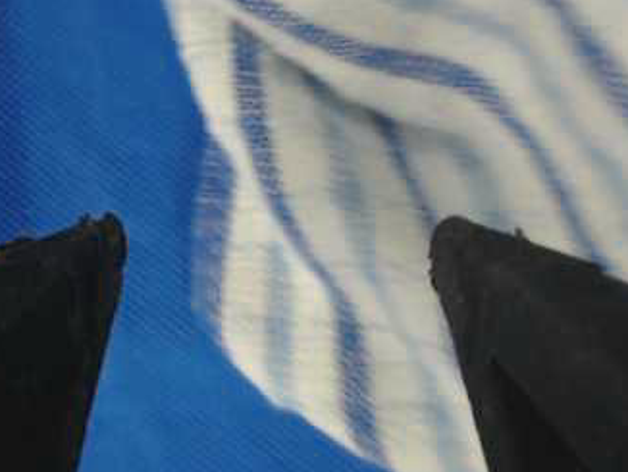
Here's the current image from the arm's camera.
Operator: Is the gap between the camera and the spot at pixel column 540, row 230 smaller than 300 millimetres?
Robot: Yes
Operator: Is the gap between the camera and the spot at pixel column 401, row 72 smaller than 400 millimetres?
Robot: Yes
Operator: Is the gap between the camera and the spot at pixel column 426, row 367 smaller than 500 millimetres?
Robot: Yes
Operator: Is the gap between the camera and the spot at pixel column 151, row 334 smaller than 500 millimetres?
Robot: Yes
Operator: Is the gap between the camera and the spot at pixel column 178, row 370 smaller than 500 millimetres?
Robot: Yes
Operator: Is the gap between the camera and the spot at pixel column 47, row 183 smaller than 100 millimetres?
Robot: No
